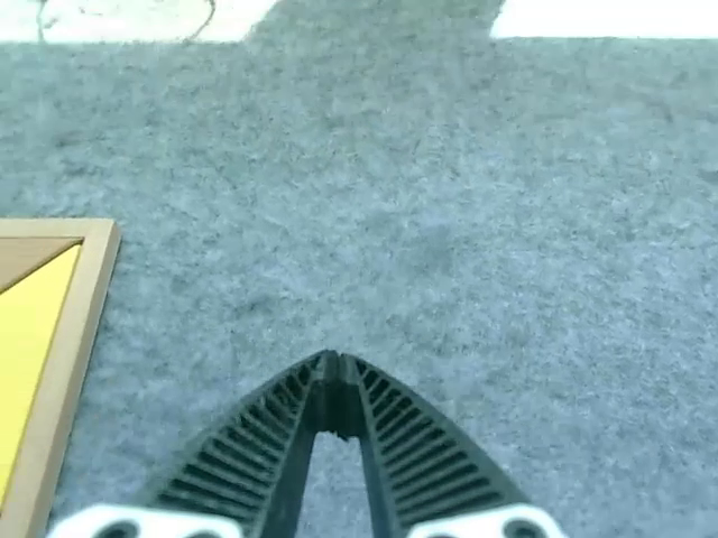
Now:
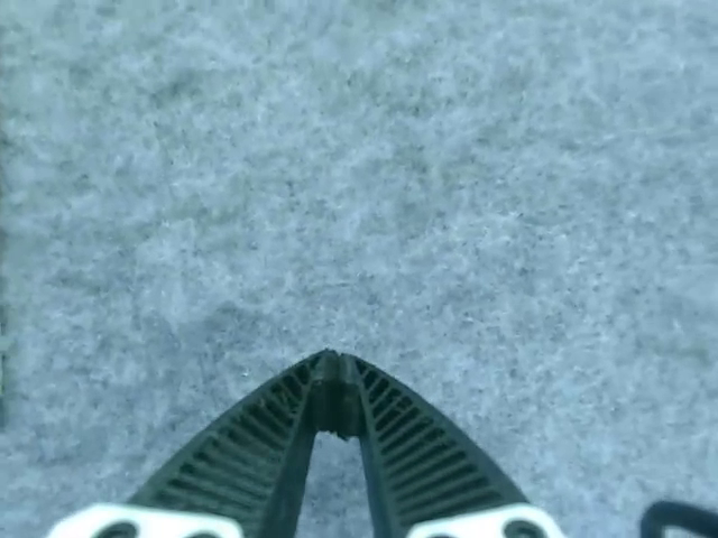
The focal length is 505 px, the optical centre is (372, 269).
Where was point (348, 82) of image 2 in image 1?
[387, 321]
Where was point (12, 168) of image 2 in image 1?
[107, 349]
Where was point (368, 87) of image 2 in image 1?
[402, 327]
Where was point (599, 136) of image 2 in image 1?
[581, 392]
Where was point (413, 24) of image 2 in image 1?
[440, 285]
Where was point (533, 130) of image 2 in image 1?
[529, 379]
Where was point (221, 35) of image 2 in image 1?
[296, 272]
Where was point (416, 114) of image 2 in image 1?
[438, 353]
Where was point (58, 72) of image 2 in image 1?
[165, 280]
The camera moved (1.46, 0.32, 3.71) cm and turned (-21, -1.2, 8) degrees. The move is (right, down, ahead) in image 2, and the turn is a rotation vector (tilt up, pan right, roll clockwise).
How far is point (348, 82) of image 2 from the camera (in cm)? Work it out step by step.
In image 1: (387, 321)
Lens distortion: small
Corrected for the turn = (387, 321) rotated by (21, 1.2, -8) degrees = (392, 130)
Parallax in y = 130 - 82 = 48 px
Pixels from centre = 130 - 269 = -139 px
Depth = (focal length × move down - pixels from centre × move ahead) / parallax = (505 × 0.32 - (-139) × 3.71) / 48 = (161.6 - (-515.69)) / 48 = 677.29 / 48 = 14.1 cm
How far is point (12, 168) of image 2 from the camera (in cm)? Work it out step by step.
In image 1: (107, 349)
Lens distortion: small
Corrected for the turn = (107, 349) rotated by (21, 1.2, -8) degrees = (122, 198)
Parallax in x = 122 - 12 = 110 px
Pixels from centre = 122 - 372 = -250 px
Depth = (focal length × move right - pixels from centre × move ahead) / parallax = (505 × 1.46 - (-250) × 3.71) / 110 = (737.3 - (-927.5)) / 110 = 1664.8 / 110 = 15.1 cm
